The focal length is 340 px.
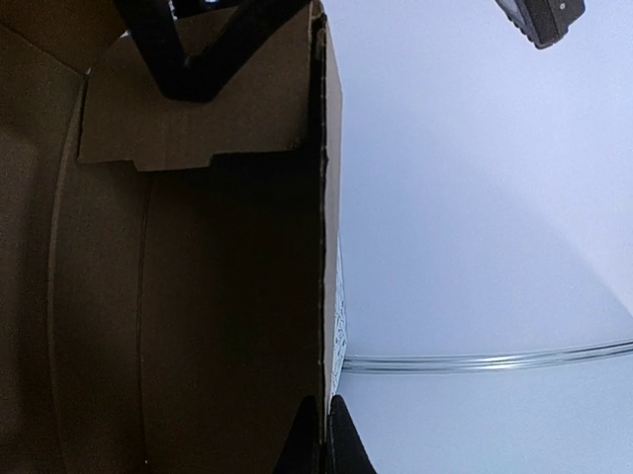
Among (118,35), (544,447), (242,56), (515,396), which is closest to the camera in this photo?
(242,56)

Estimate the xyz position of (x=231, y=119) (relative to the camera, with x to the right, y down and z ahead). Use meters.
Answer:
(-0.026, -0.034, 0.095)

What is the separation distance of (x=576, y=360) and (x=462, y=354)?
333 mm

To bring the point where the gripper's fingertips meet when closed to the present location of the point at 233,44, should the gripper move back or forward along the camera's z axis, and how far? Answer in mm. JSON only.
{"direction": "back", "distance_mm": 20}

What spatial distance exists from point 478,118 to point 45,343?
0.67 m

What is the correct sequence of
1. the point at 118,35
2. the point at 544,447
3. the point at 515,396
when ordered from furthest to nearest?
the point at 515,396
the point at 544,447
the point at 118,35

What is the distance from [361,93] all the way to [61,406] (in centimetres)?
62.2

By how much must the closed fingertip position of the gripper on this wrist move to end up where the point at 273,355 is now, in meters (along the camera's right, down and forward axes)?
(-0.020, -0.003, 0.041)

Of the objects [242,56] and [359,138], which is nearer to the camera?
[242,56]

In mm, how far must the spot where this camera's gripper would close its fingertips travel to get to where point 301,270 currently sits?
57

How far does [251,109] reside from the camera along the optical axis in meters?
0.09

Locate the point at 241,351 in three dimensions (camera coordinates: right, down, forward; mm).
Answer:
(-33, 50, 137)

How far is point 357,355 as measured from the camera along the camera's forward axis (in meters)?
0.81

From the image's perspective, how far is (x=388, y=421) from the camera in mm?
628

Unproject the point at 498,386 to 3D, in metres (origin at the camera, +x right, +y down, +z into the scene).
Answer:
(0.427, 0.359, 0.663)

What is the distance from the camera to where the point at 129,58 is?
0.328ft

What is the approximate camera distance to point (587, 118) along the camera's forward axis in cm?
49.7

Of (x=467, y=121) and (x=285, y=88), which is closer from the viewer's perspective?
(x=285, y=88)

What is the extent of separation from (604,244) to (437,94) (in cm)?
51.2

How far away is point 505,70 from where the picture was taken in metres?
0.51

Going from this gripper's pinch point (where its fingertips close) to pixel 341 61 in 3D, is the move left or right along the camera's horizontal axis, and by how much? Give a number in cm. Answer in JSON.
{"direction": "right", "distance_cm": 4.3}

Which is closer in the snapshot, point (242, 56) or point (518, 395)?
point (242, 56)

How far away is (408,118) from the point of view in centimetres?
58.6

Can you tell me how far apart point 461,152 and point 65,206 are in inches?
24.58

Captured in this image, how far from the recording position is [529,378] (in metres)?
0.66

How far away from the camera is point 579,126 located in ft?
1.67

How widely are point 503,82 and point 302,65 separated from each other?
0.60 metres
